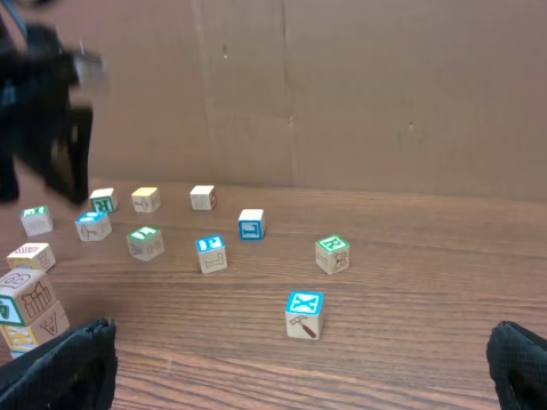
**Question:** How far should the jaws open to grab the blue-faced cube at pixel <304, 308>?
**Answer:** I'd estimate 1.2 inches.

